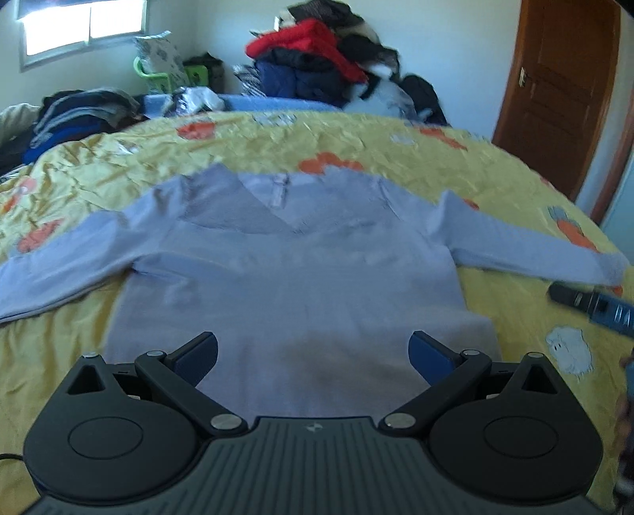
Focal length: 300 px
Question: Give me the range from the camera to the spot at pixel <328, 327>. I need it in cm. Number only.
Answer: 20.7

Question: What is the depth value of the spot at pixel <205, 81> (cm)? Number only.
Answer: 187.1

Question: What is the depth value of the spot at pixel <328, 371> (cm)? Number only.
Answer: 18.0

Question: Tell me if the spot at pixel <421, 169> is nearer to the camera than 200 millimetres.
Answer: No.

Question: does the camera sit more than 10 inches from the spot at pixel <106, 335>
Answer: No.

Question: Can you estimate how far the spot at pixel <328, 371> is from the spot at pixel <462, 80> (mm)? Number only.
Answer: 2159

